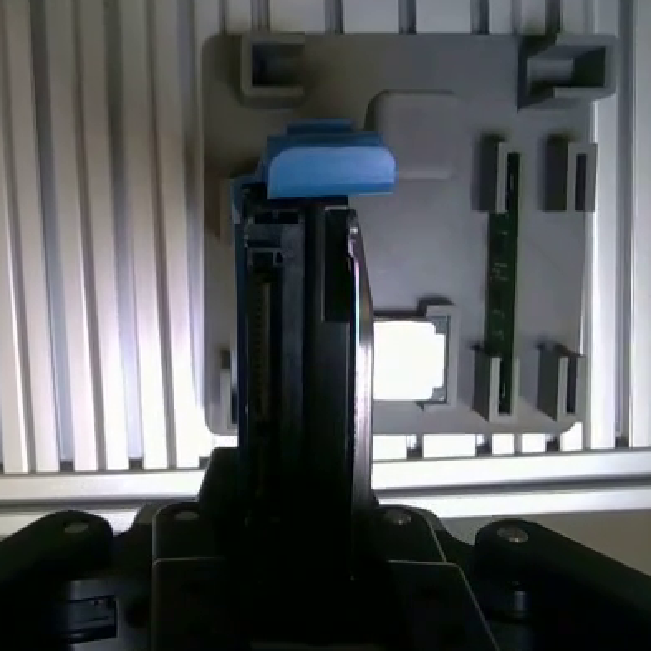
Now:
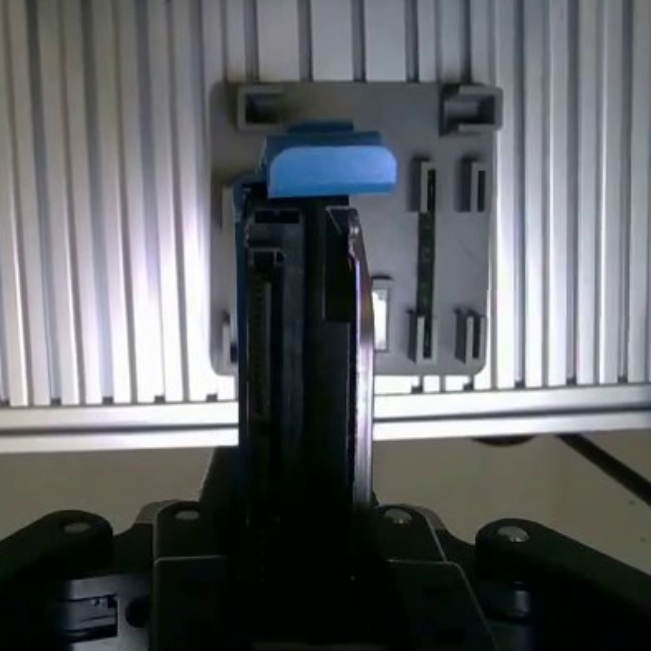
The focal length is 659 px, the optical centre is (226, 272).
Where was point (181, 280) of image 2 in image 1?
[164, 306]
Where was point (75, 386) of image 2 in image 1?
[22, 450]
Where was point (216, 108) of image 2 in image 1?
[211, 69]
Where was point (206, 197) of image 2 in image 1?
[197, 192]
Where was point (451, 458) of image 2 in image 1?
hidden
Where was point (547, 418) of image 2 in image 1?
out of view
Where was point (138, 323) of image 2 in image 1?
[106, 365]
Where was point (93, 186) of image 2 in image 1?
[43, 178]
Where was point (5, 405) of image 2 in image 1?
out of view
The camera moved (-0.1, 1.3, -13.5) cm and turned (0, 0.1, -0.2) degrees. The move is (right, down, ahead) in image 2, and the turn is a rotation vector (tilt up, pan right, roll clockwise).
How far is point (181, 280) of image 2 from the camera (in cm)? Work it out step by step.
Match in image 1: (164, 306)
Lens distortion: small
Corrected for the turn = (164, 306) rotated by (0, -0.1, 0.2) degrees = (163, 306)
Parallax in y = 306 - 280 = 26 px
Pixels from centre = 306 - 272 = 34 px
Depth = (focal length * move down - pixels from centre * move ahead) / parallax = (659 * 1.3 - 34 * (-13.5)) / 26 = (856.7 - (-459)) / 26 = 1315.7 / 26 = 50.6 cm
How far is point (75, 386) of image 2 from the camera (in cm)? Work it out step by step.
Match in image 1: (22, 450)
Lens distortion: small
Corrected for the turn = (22, 450) rotated by (0, -0.1, 0.2) degrees = (20, 449)
Parallax in y = 449 - 386 = 63 px
Pixels from centre = 449 - 272 = 177 px
Depth = (focal length * move down - pixels from centre * move ahead) / parallax = (659 * 1.3 - 177 * (-13.5)) / 63 = (856.7 - (-2389.5)) / 63 = 3246.2 / 63 = 51.5 cm
